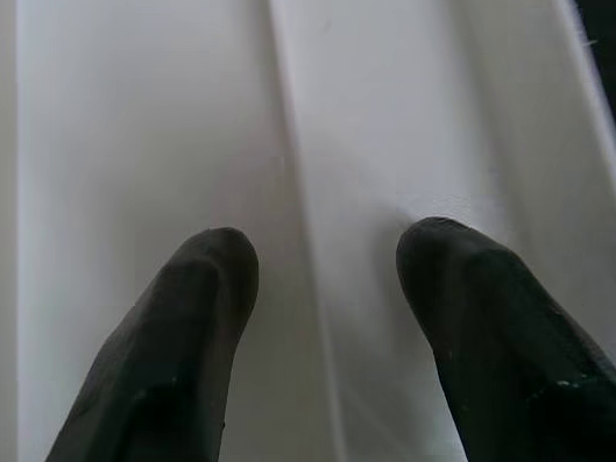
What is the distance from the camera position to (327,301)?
0.107 m

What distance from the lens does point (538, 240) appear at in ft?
0.327

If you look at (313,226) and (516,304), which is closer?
(516,304)

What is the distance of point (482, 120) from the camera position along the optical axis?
108mm

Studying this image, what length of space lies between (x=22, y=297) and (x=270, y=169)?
0.290 ft

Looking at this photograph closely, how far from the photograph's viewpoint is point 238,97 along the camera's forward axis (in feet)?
0.413

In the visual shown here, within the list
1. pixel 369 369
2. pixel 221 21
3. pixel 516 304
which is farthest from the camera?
pixel 221 21

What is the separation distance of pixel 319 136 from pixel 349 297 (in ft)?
0.130

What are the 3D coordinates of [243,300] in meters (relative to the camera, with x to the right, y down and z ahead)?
(-0.012, 0.013, 0.087)

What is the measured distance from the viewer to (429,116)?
11.2 cm

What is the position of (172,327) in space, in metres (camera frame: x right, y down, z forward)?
(-0.018, 0.013, 0.062)

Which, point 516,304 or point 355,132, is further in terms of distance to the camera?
point 355,132

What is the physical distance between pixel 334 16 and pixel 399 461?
0.343ft

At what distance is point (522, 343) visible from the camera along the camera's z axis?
0.205 feet

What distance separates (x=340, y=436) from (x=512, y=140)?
0.073 m

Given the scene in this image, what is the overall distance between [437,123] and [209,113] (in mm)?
60

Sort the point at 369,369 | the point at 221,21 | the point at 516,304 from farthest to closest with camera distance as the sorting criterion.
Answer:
1. the point at 221,21
2. the point at 369,369
3. the point at 516,304

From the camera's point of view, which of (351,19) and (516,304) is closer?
(516,304)

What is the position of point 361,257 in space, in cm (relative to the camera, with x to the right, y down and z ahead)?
(1.2, 0.6, 10.8)

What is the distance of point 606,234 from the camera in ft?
0.290

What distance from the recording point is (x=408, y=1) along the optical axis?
11.8cm

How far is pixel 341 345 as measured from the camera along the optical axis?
0.337 feet
